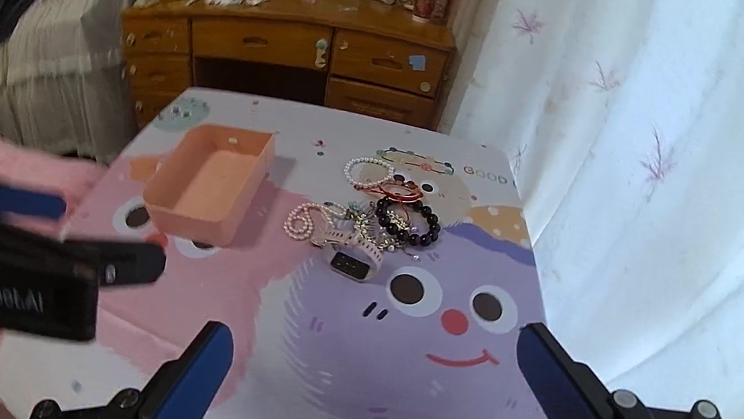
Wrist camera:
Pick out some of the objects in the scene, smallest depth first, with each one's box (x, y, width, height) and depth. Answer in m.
1. pink plastic box: [143, 124, 131, 123]; 0.426 m
2. black bead bracelet: [375, 197, 66, 50]; 0.450 m
3. red bracelet: [370, 180, 53, 23]; 0.505 m

